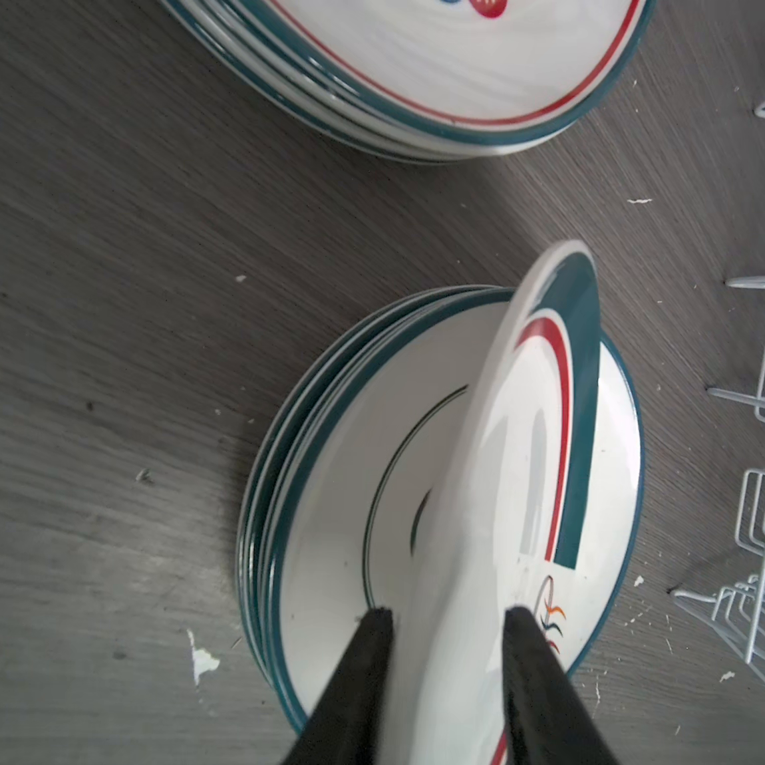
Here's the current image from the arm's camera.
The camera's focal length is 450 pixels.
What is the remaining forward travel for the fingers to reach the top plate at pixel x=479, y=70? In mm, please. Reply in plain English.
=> Along where the gripper points, the separation between its tips and the top plate at pixel x=479, y=70 is 99 millimetres.
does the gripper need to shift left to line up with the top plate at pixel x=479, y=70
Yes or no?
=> no
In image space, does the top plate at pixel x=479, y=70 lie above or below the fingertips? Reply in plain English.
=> In the camera image, the top plate at pixel x=479, y=70 is above the fingertips.
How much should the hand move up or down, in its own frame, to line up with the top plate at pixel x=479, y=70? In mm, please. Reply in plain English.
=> The gripper's vertical error to the top plate at pixel x=479, y=70, expressed in its own frame, is 106 millimetres up.
